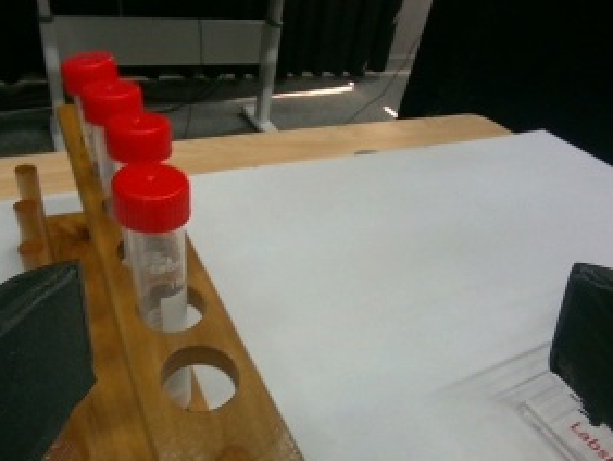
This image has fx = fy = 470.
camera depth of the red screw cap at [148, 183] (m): 0.128
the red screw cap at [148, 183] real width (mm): 20
